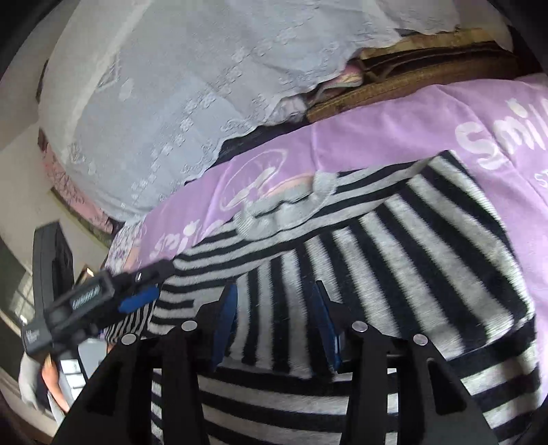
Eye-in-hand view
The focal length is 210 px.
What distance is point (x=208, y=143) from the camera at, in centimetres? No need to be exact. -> 58 cm.
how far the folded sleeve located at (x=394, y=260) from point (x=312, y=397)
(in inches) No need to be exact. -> 4 in.
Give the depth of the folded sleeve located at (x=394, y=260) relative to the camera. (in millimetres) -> 128 mm.
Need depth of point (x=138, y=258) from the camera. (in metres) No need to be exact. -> 0.51 m.
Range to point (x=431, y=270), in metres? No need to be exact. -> 0.11 m.
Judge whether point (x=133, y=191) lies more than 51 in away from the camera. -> Nope.
